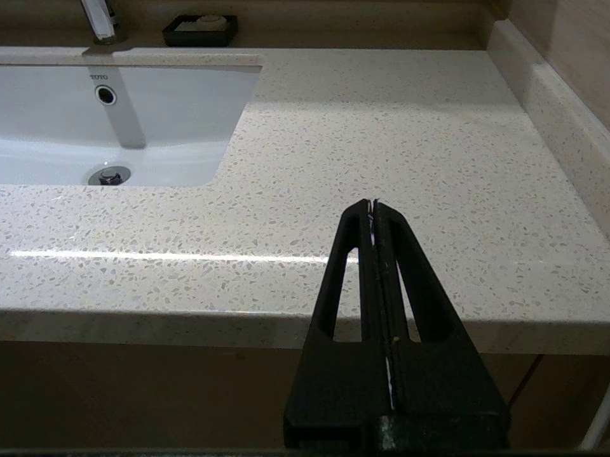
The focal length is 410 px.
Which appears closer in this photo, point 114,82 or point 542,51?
point 542,51

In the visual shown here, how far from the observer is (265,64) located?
54.0 cm

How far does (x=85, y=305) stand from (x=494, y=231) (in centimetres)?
28.1

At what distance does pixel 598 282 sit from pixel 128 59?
61.7 cm

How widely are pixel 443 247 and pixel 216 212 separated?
0.173m

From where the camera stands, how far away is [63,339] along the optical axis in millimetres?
285

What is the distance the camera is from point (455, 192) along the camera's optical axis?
1.054 ft

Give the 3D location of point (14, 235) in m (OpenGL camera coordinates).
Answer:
(-0.215, -0.005, -0.320)

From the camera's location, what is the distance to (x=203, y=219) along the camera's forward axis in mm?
318

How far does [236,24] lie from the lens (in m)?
0.622

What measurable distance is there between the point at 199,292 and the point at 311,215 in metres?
0.100

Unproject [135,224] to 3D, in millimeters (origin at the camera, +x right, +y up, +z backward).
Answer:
(-127, 3, -320)

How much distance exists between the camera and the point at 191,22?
0.616 meters

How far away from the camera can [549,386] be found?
301mm

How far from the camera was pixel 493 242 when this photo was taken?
0.918 ft

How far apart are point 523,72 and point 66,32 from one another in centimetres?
66.7

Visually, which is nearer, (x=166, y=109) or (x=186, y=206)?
(x=186, y=206)

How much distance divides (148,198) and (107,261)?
0.069 m

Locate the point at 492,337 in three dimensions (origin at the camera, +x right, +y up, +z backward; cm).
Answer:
(11.8, -6.9, -24.5)

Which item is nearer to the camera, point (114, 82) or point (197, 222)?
point (197, 222)

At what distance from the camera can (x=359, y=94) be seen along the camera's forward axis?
460 millimetres

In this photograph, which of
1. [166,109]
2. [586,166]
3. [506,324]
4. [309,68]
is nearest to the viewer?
[506,324]

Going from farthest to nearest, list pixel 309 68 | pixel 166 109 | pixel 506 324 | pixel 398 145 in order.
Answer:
pixel 166 109
pixel 309 68
pixel 398 145
pixel 506 324
